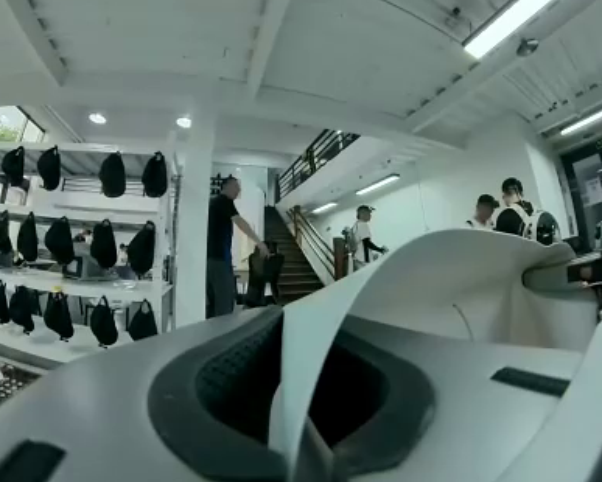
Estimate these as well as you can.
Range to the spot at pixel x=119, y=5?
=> around 80 centimetres
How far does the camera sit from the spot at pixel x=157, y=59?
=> around 139 centimetres
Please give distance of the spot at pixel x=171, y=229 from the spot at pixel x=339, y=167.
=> around 334 centimetres
